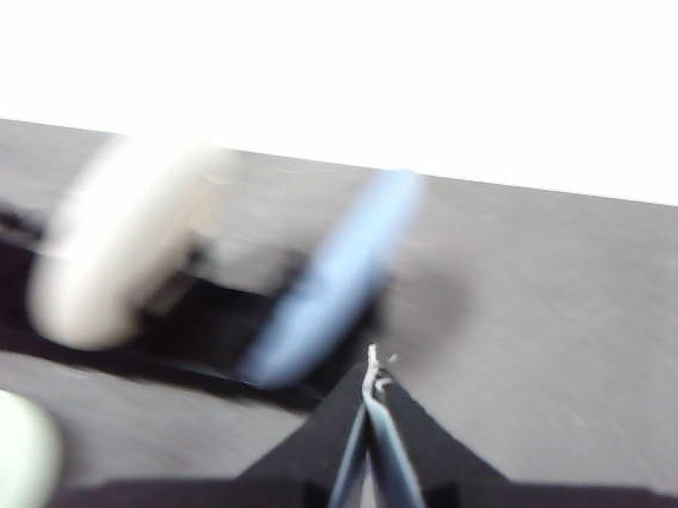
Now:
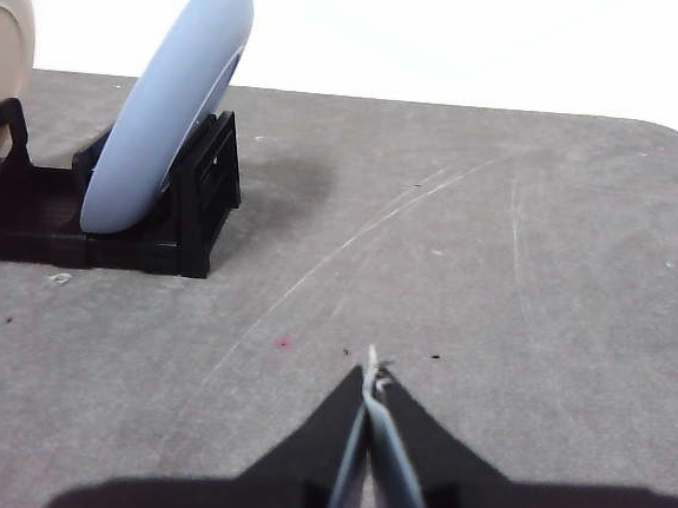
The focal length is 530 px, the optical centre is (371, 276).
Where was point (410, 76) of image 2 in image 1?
[569, 170]
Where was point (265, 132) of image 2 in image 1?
[416, 236]
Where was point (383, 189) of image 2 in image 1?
[529, 321]
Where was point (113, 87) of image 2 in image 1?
[284, 175]
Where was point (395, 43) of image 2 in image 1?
[555, 139]
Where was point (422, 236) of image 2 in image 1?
[567, 394]
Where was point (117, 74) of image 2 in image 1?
[288, 159]
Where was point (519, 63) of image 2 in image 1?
out of view
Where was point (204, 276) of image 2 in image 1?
hidden
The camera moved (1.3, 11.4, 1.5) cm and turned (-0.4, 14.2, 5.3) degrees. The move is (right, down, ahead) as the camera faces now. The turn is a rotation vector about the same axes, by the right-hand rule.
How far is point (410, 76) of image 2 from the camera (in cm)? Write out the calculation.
In image 1: (569, 170)
Lens distortion: small
Without the rotation = (569, 170) rotated by (0.4, -14.2, -5.3) degrees = (420, 161)
Disparity in y = 161 - 76 = 85 px
Pixels from centre = 161 - 276 = -115 px
Depth = (focal length × move down - pixels from centre × move ahead) / disparity = (530 × 11.4 - (-115) × 1.5) / 85 = (6042 - (-172.5)) / 85 = 6214.5 / 85 = 73.1 cm
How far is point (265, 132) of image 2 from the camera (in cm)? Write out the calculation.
In image 1: (416, 236)
Lens distortion: small
Without the rotation = (416, 236) rotated by (0.4, -14.2, -5.3) degrees = (280, 234)
Disparity in y = 234 - 132 = 102 px
Pixels from centre = 234 - 276 = -42 px
Depth = (focal length × move down - pixels from centre × move ahead) / disparity = (530 × 11.4 - (-42) × 1.5) / 102 = (6042 - (-63)) / 102 = 6105 / 102 = 59.9 cm
